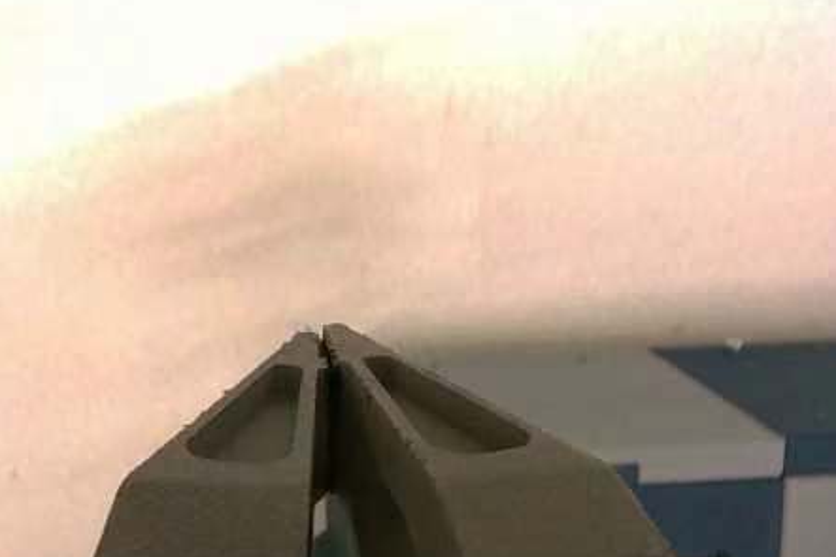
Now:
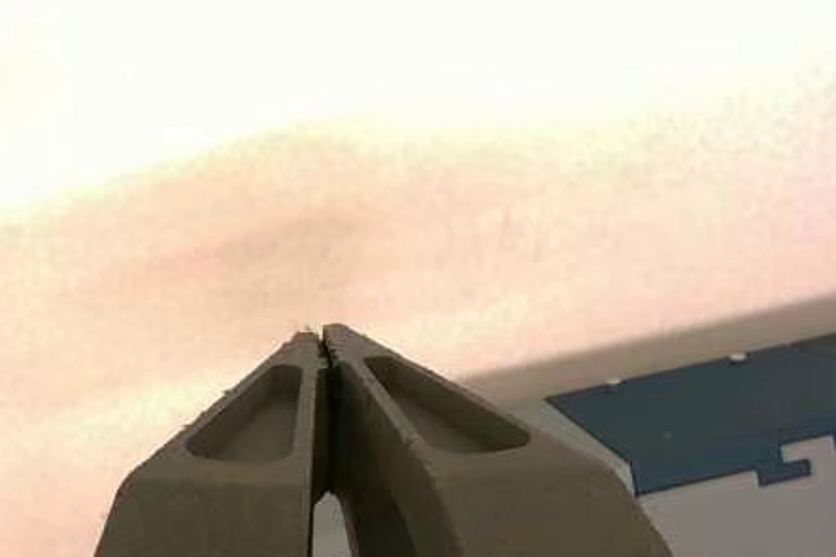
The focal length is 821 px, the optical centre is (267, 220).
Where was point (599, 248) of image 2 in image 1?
[561, 129]
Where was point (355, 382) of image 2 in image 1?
on the gripper
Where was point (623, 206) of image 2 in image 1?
[588, 78]
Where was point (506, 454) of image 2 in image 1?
on the gripper
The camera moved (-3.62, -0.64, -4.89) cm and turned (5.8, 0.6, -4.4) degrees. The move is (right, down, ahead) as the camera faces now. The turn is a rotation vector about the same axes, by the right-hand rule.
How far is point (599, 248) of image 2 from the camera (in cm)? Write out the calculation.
In image 1: (561, 129)
Lens distortion: small
Corrected for the turn = (561, 129) rotated by (-5.8, -0.6, 4.4) degrees = (553, 235)
Shift in x = 553 − 599 = -46 px
Pixels from centre = 553 − 267 = 286 px
Depth = (focal length × move right − pixels from centre × move ahead) / shift = (821 × (-3.62) − 286 × (-4.89)) / (-46) = (-2972.02 − (-1398.54)) / (-46) = -1573.48 / (-46) = 34.2 cm
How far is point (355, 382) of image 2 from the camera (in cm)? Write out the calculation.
In image 1: it moves with the camera, so can't triangulate
Estimated depth ≈ 11.2 cm
